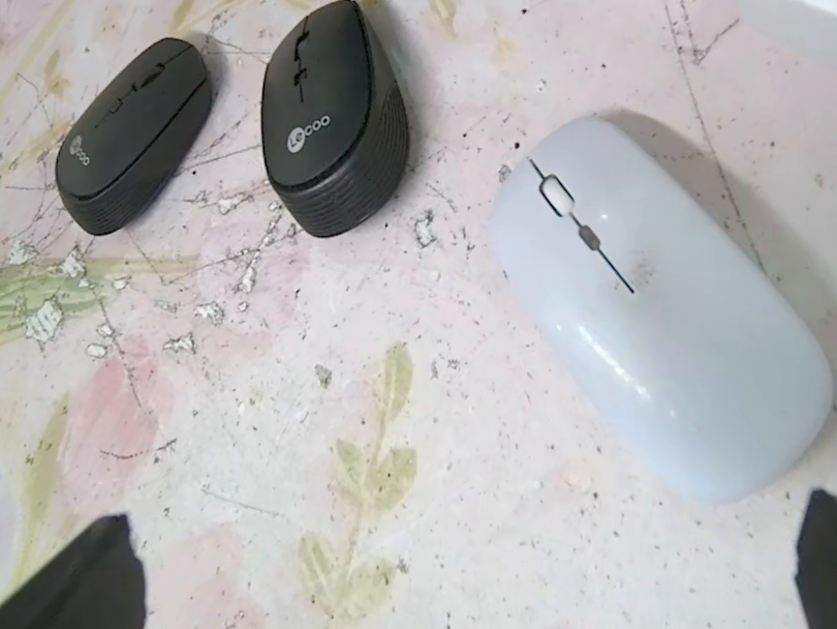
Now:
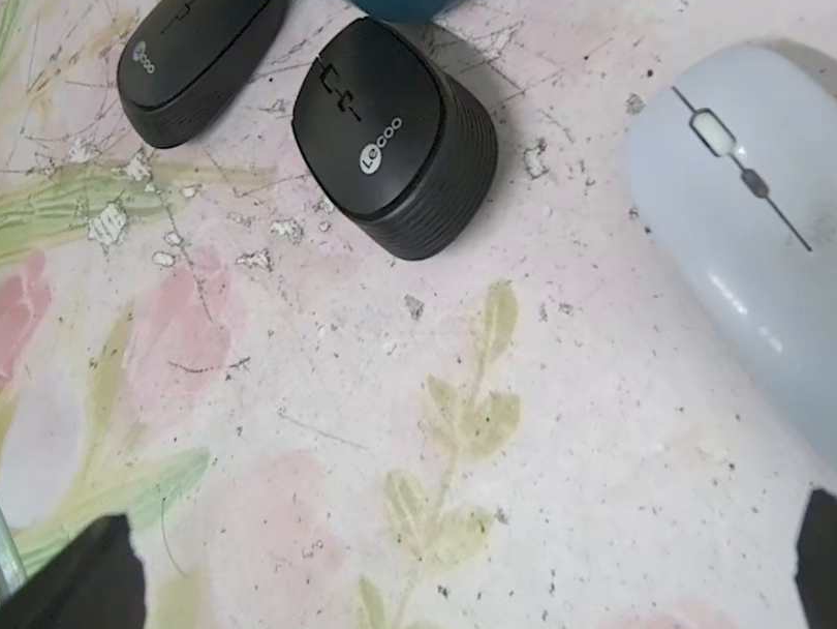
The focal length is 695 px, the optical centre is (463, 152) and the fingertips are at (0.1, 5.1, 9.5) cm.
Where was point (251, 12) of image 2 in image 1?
[180, 101]
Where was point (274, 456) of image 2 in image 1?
[199, 533]
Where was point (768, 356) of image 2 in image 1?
[608, 389]
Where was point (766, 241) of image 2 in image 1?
[600, 287]
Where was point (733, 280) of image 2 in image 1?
[577, 324]
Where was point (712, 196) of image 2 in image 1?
[560, 250]
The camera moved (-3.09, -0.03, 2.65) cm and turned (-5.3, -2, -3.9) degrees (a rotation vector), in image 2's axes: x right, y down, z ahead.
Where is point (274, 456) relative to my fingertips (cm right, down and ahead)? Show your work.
In image 1: (199, 533)
Lens distortion: small
Corrected for the turn = (199, 533) rotated by (5.3, 2, 3.9) degrees = (215, 432)
Shift in x = 215 − 274 = -59 px
Pixels from centre = 215 − 463 = -248 px
Depth = (focal length × move right − pixels from centre × move ahead) ÷ shift = (695 × (-3.09) − (-248) × 2.65) ÷ (-59) = (-2147.55 − (-657.2)) ÷ (-59) = -1490.35 ÷ (-59) = 25.3 cm
Right of the camera ≈ -6.9 cm
Down from the camera ≈ 10.3 cm
From the fingertips = (right, down, depth) − fingertips = (-6.9, 10.3, 25.3) − (0.1, 5.1, 9.5) = (-7.0, 5.2, 15.8) cm
Between the fingers? no
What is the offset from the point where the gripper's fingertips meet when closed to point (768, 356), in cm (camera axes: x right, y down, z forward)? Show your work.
In image 1: (608, 389)
Lens distortion: small
Corrected for the turn = (608, 389) rotated by (5.3, 2, 3.9) degrees = (615, 331)
Shift in x = 615 − 768 = -153 px
Pixels from centre = 615 − 463 = 152 px
Depth = (focal length × move right − pixels from centre × move ahead) ÷ shift = (695 × (-3.09) − 152 × 2.65) ÷ (-153) = (-2147.55 − 402.8) ÷ (-153) = -2550.35 ÷ (-153) = 16.7 cm
Right of the camera ≈ 7.3 cm
Down from the camera ≈ 4.6 cm
From the fingertips = (right, down, depth) − fingertips = (7.3, 4.6, 16.7) − (0.1, 5.1, 9.5) = (7.2, -0.5, 7.2) cm
Between the fingers? no
